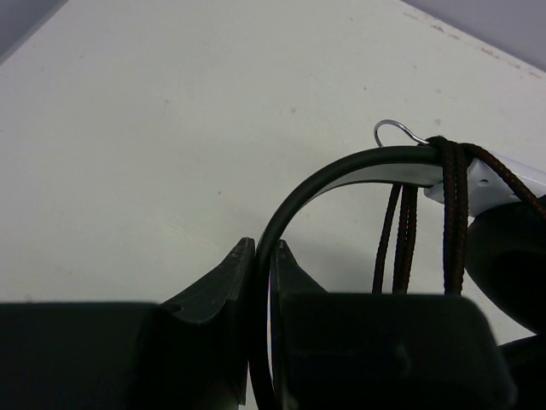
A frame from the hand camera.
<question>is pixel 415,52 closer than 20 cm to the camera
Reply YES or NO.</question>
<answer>NO</answer>
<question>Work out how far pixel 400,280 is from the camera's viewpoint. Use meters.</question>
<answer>0.148 m</answer>
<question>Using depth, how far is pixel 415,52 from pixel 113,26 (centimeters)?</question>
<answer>38.3 cm</answer>
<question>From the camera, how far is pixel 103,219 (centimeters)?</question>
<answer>32.7 cm</answer>
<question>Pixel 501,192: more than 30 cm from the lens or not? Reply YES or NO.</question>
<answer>NO</answer>
